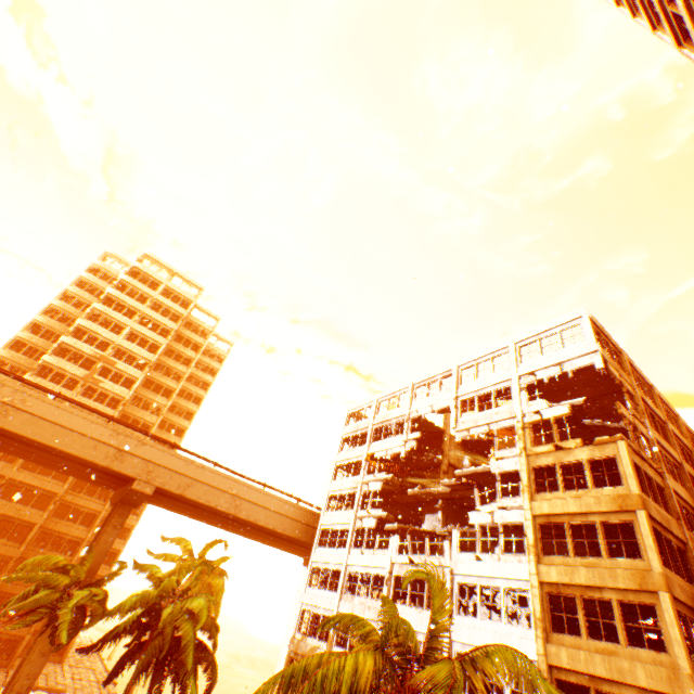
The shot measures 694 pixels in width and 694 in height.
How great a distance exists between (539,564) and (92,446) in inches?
1202

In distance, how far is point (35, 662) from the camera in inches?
917

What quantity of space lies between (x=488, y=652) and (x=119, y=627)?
23300 mm

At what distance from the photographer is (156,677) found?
20.6m

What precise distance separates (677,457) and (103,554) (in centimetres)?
4209

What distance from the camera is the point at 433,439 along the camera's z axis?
113 ft

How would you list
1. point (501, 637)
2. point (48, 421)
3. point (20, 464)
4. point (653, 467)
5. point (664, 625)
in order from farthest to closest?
1. point (20, 464)
2. point (48, 421)
3. point (653, 467)
4. point (501, 637)
5. point (664, 625)

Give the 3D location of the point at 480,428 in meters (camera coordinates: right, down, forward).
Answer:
(9.30, 5.69, 24.11)

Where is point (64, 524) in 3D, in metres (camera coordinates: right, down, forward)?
(-32.74, 20.55, 40.22)

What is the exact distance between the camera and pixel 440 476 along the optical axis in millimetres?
30547

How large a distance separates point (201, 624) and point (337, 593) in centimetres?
975

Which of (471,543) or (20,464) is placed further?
(20,464)

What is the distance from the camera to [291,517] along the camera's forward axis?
111 feet

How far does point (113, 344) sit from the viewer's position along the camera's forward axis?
46000mm

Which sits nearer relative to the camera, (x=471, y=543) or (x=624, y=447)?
(x=624, y=447)

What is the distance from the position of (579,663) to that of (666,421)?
18.4 m

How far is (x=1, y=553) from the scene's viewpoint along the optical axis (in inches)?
1307

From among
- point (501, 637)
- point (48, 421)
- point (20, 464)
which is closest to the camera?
point (501, 637)

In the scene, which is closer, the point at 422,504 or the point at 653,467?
the point at 653,467

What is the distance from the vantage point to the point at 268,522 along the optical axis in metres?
32.5

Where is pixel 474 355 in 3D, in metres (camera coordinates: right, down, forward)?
(10.40, 0.66, 28.33)

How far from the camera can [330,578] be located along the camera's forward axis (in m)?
27.8

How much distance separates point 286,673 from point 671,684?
13670mm
